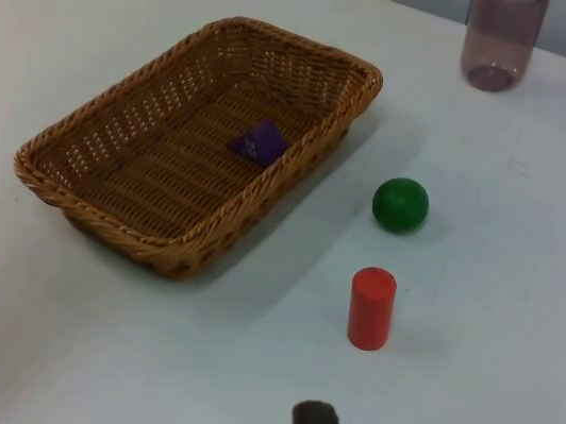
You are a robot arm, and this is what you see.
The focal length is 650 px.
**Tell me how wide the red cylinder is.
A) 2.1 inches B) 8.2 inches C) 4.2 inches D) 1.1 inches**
D

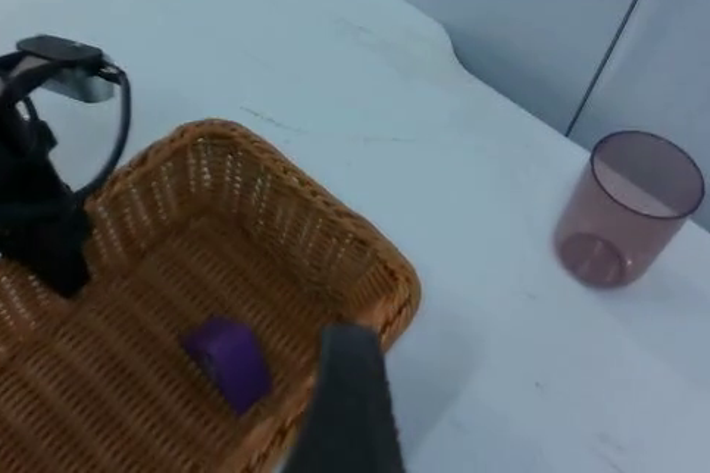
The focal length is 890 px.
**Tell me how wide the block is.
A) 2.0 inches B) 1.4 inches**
B

